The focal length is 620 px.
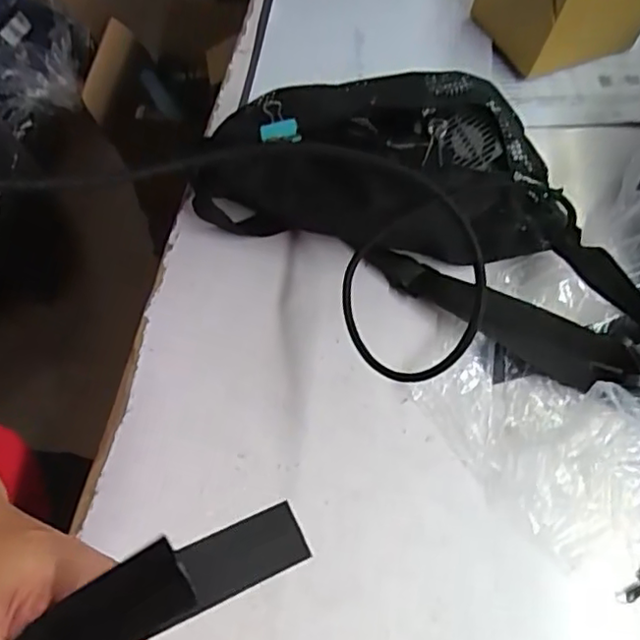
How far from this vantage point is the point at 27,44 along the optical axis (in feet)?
4.719

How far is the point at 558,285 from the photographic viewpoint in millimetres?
435

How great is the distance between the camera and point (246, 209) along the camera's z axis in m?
0.490

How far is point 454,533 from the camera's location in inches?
15.08

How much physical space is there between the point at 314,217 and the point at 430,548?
238 mm

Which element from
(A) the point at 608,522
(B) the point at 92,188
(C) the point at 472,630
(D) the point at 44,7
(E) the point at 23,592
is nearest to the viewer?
(E) the point at 23,592

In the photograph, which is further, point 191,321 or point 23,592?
point 191,321

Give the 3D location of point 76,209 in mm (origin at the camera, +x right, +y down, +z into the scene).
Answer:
(-523, -236, 1310)

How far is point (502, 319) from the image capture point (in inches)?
17.27

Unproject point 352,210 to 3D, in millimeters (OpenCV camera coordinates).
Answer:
(22, -75, 428)

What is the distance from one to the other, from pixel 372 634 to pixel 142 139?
100.6 centimetres

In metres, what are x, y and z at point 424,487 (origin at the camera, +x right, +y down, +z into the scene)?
(0.066, 0.107, 0.396)

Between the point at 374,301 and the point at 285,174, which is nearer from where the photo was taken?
the point at 285,174

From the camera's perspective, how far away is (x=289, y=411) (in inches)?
16.57

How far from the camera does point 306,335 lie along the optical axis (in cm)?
44.6

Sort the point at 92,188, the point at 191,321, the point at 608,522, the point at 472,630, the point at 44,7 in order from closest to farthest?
1. the point at 472,630
2. the point at 608,522
3. the point at 191,321
4. the point at 92,188
5. the point at 44,7

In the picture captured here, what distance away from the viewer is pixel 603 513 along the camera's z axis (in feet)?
1.312

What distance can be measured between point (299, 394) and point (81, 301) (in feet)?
3.473

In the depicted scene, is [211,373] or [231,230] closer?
[211,373]

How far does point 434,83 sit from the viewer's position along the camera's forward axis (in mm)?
476

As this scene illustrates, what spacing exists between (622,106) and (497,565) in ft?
1.399

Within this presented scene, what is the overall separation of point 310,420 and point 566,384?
0.580 ft

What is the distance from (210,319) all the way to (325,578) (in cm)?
19.5
